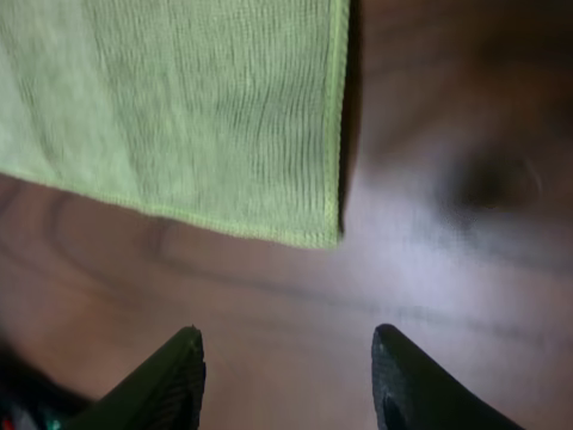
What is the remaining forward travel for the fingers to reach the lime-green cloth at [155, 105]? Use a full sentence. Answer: Moving straight along its axis, the tool tip reaches the level of the lime-green cloth at [155, 105] after 3.1 in.
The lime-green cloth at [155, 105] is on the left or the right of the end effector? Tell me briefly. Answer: The lime-green cloth at [155, 105] lies to the gripper's left.
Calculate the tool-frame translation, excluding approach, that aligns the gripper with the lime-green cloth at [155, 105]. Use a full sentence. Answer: The gripper should go 1.9 in to the left and 1.9 in up.
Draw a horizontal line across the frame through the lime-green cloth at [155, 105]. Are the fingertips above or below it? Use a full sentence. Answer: The fingertips appear below the lime-green cloth at [155, 105] in the frame.
